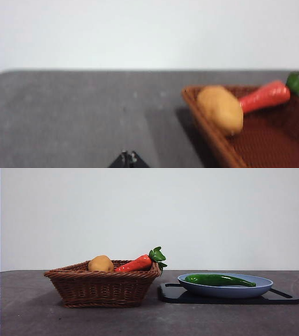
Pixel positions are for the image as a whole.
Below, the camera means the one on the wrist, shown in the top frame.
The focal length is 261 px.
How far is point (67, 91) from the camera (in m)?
0.606
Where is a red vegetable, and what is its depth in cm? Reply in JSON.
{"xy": [266, 95], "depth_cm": 44.3}
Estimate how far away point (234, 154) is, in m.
0.286
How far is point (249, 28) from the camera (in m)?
0.731
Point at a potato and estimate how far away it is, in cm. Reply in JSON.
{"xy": [220, 109], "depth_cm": 38.8}
